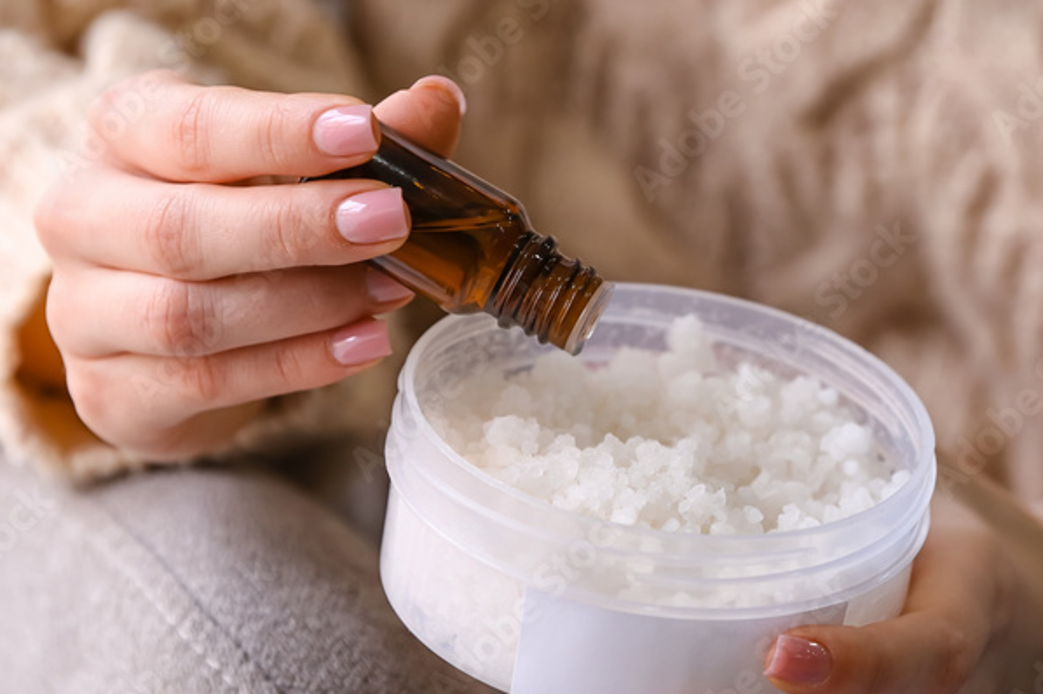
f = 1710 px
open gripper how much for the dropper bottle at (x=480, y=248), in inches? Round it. approximately 1 inch
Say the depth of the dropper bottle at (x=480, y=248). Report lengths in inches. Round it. approximately 12 inches
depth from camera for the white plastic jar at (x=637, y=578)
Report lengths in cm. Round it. approximately 30 centimetres
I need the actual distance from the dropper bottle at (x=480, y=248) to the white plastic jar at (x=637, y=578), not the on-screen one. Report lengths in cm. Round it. approximately 7 centimetres
